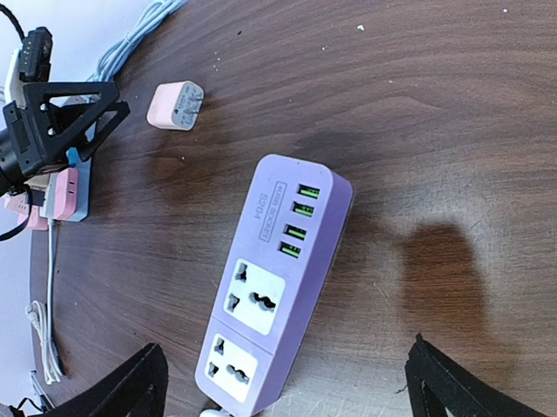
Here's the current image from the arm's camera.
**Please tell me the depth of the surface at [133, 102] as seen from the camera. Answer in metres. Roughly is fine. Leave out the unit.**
0.33

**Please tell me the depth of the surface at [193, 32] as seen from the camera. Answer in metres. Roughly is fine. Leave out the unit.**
0.29

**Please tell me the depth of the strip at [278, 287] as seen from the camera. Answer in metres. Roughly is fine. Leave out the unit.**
0.15

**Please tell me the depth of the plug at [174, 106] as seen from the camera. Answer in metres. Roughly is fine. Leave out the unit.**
0.23

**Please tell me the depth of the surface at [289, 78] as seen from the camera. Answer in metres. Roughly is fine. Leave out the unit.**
0.21

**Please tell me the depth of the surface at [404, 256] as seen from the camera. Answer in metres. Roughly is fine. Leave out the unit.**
0.15

